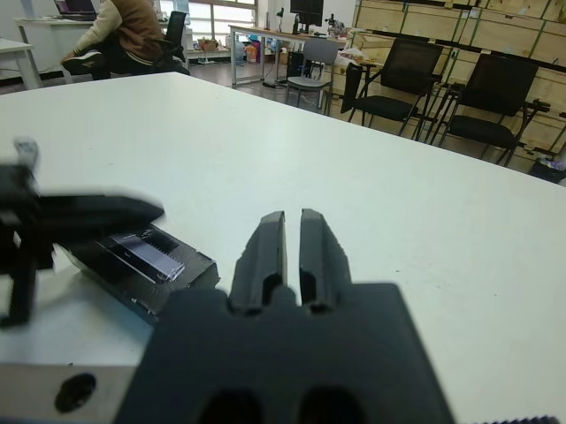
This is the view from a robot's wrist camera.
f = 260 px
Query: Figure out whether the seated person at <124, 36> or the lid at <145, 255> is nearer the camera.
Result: I'd say the lid.
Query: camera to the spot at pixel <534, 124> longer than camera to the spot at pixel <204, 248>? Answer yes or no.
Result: yes
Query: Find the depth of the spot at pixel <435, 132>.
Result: Looks like 2189 mm.
